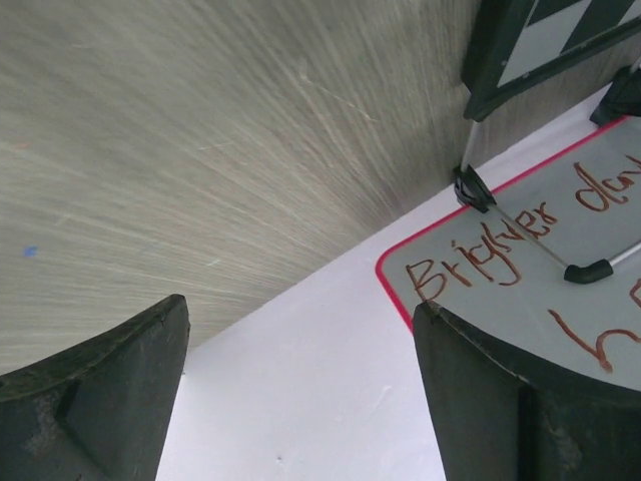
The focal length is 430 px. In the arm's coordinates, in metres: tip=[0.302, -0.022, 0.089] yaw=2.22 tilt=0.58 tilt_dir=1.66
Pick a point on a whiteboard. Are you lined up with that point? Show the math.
Whiteboard: at (639, 330)
Going straight down, the gripper lands at: (207, 137)
Gap right in the picture ≈ 0.156 m
Gap up in the picture ≈ -0.078 m
Picture right, in the arm's axes = (cos(yaw), sin(yaw)) = (cos(2.22), sin(2.22)) = (-0.605, 0.797)
Picture up, in the arm's axes = (-sin(yaw), cos(yaw)) = (-0.797, -0.605)
Move = gap right × picture right + gap up × picture up = 0.156 × (-0.605, 0.797) + (-0.078) × (-0.797, -0.605) = (-0.032, 0.172) m
Goal = tip + move = (0.302, -0.022) + (-0.032, 0.172) = (0.270, 0.150) m
Distance to move = √((-0.032)² + 0.172²) = 0.175 m
Lined up (within 0.02 m)? 0.175 ≥ 0.02, so no
